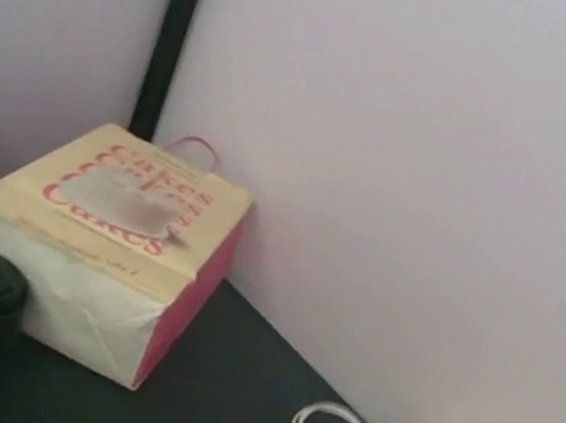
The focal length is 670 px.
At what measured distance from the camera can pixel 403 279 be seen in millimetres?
708

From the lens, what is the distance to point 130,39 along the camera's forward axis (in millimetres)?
880

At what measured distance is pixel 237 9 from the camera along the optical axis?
841 millimetres

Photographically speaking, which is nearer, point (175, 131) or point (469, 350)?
point (469, 350)

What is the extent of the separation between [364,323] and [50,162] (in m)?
0.383

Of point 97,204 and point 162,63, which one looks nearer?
point 97,204

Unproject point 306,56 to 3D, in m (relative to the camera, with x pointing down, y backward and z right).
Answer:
(-0.177, -0.773, 0.028)

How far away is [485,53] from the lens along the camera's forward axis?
628mm

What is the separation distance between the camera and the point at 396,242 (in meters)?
0.711

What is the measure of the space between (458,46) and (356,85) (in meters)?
0.125

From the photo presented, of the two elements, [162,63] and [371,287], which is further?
[162,63]

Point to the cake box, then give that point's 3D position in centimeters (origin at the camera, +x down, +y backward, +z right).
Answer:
(113, 250), at (3.7, -62.6, -15.8)

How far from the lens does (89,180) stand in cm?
71.0

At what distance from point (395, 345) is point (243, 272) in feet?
0.786

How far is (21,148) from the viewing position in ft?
2.831

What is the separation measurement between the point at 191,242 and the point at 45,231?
14.5 centimetres

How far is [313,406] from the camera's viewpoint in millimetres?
707

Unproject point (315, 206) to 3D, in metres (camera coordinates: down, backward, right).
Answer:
(-0.005, -0.781, 0.038)
